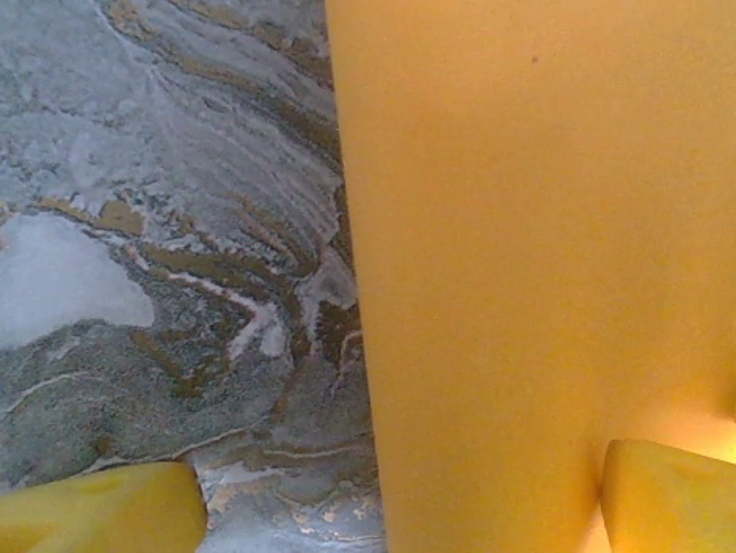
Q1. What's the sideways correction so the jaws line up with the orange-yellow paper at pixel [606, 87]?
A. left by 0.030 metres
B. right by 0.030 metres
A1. B

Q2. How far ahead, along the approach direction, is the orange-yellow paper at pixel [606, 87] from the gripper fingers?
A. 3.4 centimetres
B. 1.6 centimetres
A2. B

